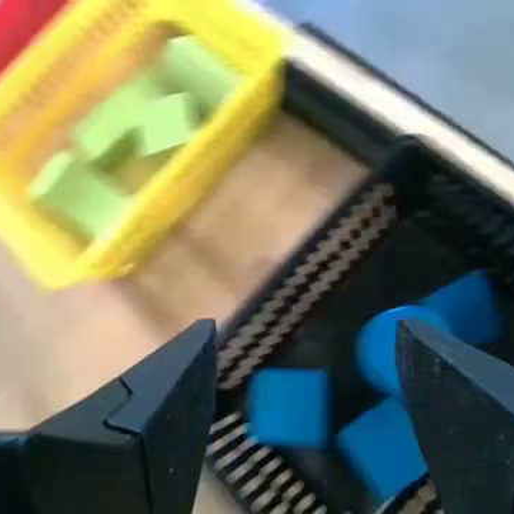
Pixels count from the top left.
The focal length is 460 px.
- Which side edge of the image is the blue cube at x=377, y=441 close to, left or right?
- right
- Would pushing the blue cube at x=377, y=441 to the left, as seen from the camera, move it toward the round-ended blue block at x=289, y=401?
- yes
